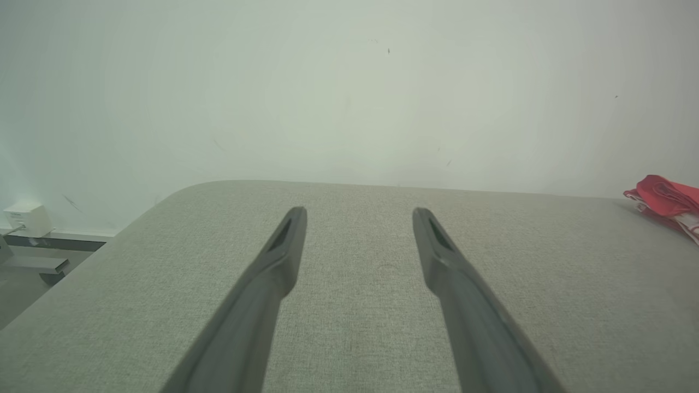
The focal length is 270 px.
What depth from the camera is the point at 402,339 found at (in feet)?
0.746

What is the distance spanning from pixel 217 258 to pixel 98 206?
2.413ft

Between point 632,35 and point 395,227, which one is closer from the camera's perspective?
point 395,227

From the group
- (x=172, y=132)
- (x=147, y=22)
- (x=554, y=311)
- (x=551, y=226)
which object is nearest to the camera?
(x=554, y=311)

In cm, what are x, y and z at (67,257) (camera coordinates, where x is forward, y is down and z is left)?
(74.4, 15.3, 84.8)

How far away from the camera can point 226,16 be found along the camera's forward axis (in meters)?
0.541

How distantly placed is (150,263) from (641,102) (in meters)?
1.058

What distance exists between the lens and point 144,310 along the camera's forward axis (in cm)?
24.3

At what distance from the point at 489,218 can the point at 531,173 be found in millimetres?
408

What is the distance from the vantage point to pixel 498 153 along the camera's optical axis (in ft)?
2.202

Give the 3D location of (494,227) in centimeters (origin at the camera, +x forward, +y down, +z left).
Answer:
(37.9, 2.9, -20.8)

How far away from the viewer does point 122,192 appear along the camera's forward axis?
0.725 meters

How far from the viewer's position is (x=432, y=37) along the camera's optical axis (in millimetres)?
559

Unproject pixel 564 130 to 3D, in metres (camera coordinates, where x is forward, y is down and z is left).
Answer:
(0.645, -0.192, -0.538)

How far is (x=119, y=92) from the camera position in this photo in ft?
1.986

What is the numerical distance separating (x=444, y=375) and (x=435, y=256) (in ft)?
0.568

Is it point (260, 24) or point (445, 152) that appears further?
point (445, 152)

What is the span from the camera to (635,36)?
0.549m

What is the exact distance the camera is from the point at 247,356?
0.197ft

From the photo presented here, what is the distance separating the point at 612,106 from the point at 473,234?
615 mm

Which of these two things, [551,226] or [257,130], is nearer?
[551,226]

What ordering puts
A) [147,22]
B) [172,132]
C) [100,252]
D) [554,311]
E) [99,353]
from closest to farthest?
[99,353], [554,311], [100,252], [147,22], [172,132]
